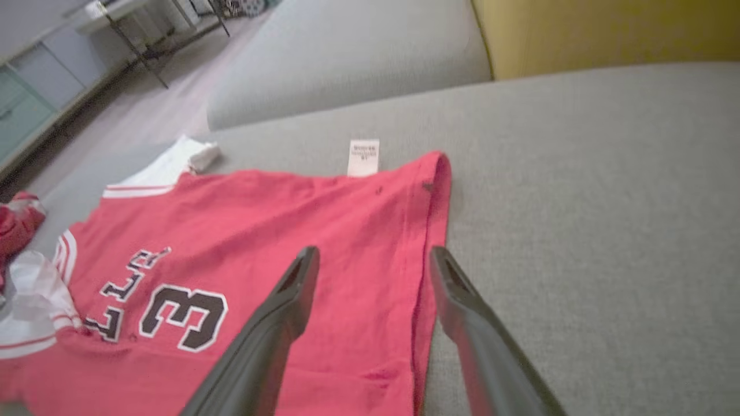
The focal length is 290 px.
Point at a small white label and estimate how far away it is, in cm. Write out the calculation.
Location: (365, 157)
Edges: (348, 157), (378, 158)
Span in the image = √((378 − 348)² + (158 − 157)²) = 30 px
Real span ≈ 2.6 cm
Depth = focal length × real span ÷ span in the image = 290 × 2.6 ÷ 30 = 25.1 cm
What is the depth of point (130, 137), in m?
1.48
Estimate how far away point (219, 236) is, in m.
0.24
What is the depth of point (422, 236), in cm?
19.7
